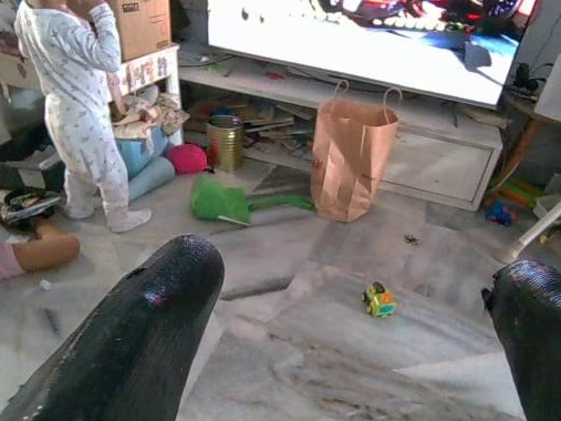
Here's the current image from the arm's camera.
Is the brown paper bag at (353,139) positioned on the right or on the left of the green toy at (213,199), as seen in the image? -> right
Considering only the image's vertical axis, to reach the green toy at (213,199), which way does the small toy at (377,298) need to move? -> up
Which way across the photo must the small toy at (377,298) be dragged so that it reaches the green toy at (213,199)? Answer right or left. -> left
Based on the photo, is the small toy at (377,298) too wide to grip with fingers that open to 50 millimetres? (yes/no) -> yes
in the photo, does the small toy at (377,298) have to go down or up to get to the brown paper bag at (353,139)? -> up
